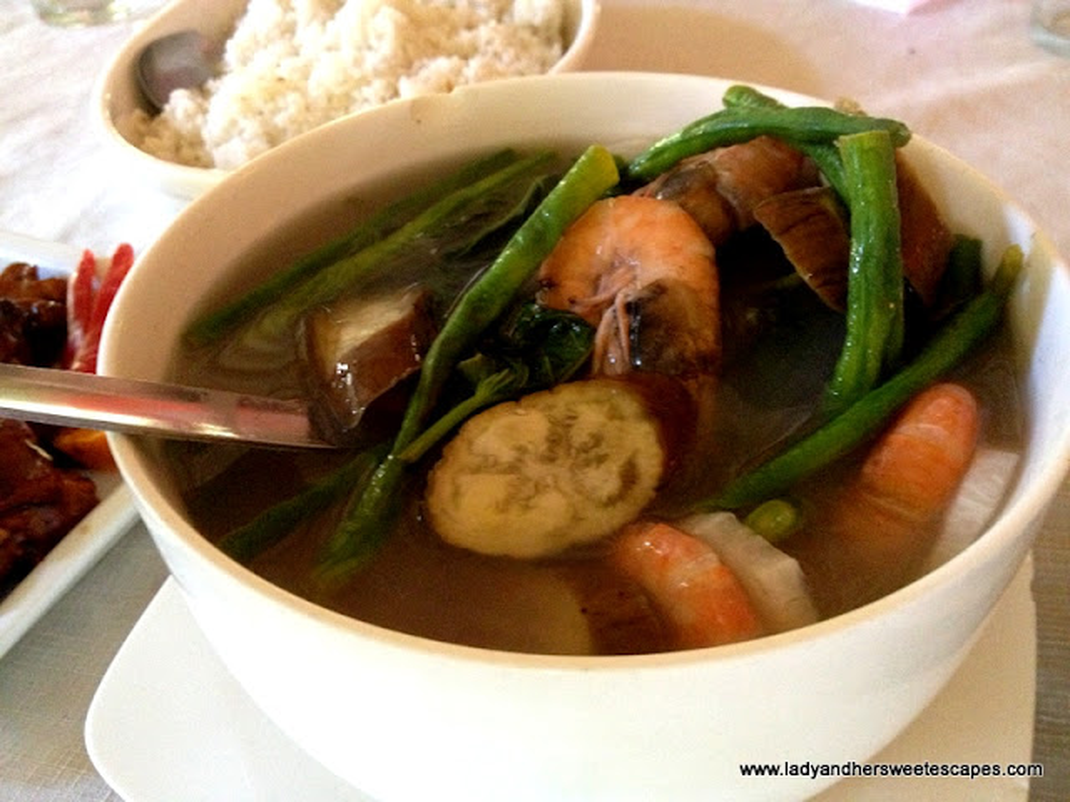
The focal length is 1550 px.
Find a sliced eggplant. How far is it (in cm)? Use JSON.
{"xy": [361, 355], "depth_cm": 31.5}
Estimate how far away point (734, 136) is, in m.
0.321
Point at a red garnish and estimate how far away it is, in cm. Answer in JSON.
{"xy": [92, 306], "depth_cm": 44.7}
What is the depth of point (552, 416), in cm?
30.0
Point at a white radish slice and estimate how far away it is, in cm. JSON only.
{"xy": [758, 570], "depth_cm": 27.6}
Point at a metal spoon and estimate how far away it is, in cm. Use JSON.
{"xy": [176, 64], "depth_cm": 51.7}
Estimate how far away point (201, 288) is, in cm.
32.9
